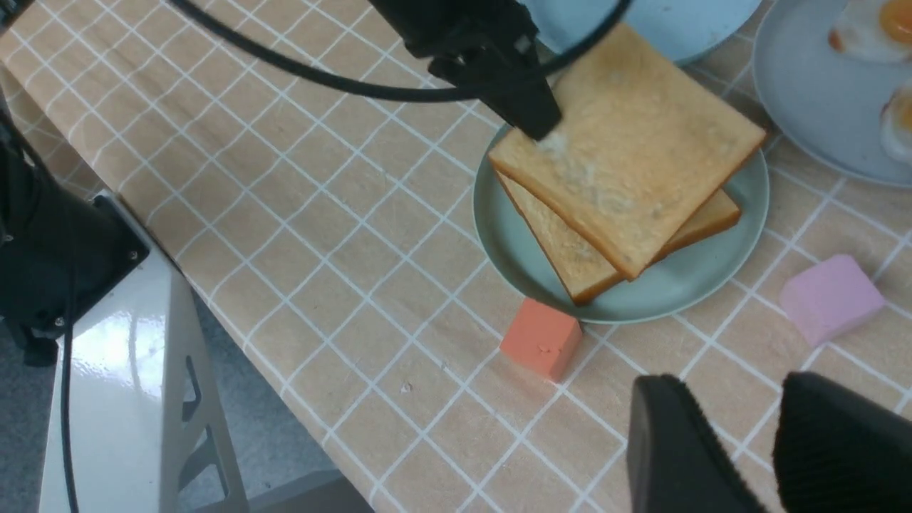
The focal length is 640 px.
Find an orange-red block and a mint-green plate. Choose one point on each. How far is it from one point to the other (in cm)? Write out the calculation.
Orange-red block: at (540, 345), depth: about 37.5 cm
Mint-green plate: at (677, 285), depth: about 40.2 cm
Gap across the image: about 9.4 cm
Depth gap = 40.2 - 37.5 = 2.7 cm
Straight-line distance = sqrt(gap across the image^2 + depth gap^2) = sqrt(9.4^2 + 2.7^2) = 9.8 cm
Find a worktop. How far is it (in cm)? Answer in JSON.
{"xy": [320, 285], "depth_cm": 46.3}
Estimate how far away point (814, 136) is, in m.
0.418
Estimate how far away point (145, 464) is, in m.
0.462
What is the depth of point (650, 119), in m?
0.404
